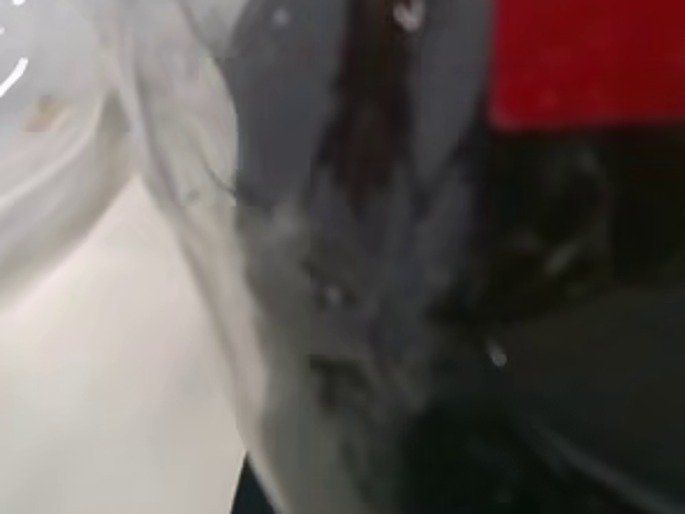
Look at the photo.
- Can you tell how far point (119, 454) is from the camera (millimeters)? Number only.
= 169
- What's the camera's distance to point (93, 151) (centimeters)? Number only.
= 20.5
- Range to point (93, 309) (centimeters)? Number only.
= 19.6
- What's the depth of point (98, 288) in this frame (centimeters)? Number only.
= 20.0
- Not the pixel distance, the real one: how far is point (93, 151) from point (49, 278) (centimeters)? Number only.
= 2.9
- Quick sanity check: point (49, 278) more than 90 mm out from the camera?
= yes
